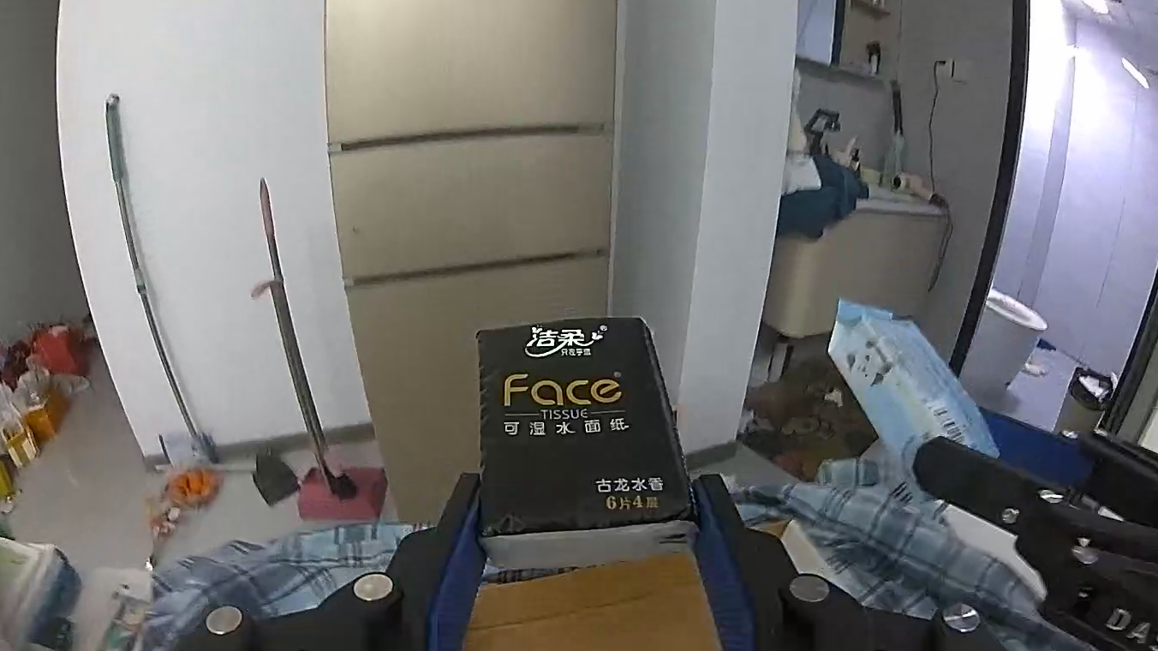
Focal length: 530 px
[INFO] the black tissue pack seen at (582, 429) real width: 5 centimetres
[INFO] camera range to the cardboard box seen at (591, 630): 30 centimetres
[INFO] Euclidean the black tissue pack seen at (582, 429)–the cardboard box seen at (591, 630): 24 centimetres
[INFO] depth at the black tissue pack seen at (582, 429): 12 centimetres
